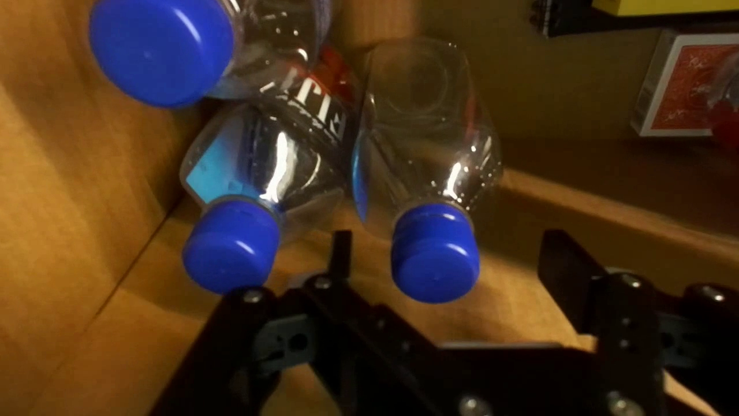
the surface at 88,167 depth value (m)	0.172
the red card pack at 684,86 camera depth (m)	0.263
the surface at 536,290 distance from lens (m)	0.191
